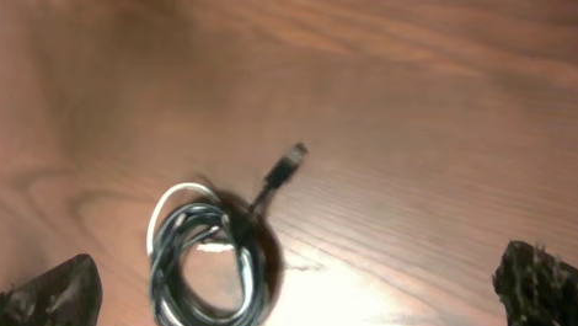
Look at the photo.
At what distance from the camera does the point at (x=367, y=0) appear? Give it in cm.

32.7 cm.

checking depth order, the point at (x=65, y=266) or the point at (x=344, y=92) nearer the camera?

The point at (x=65, y=266).

Please report the distance between the lens and the point at (x=431, y=241). Give it in cm.

30.8 cm.

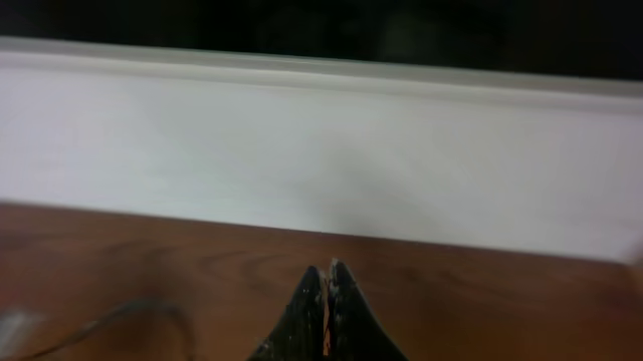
At what distance from the camera does the point at (x=373, y=209) appear? Give it in cm.

66.2 cm.

checking depth order, the point at (x=340, y=130) or the point at (x=594, y=241) nearer the camera?

The point at (x=340, y=130).

Please report the distance between the lens and the point at (x=578, y=254). Give it in cm.

70.6 cm.

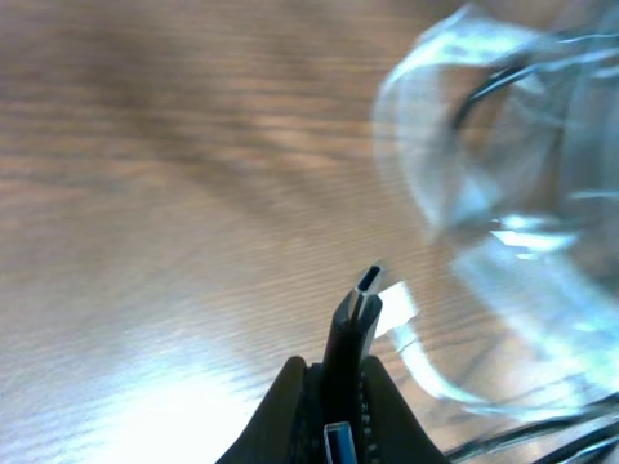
At what distance from the camera does the point at (x=400, y=424) appear? Give it in cm.

6.4 cm.

checking depth order, the point at (x=43, y=159) or the point at (x=458, y=424) nearer the camera?

The point at (x=43, y=159).

Please report the distance between the lens and the point at (x=3, y=250). Give it in cm.

24.8 cm.

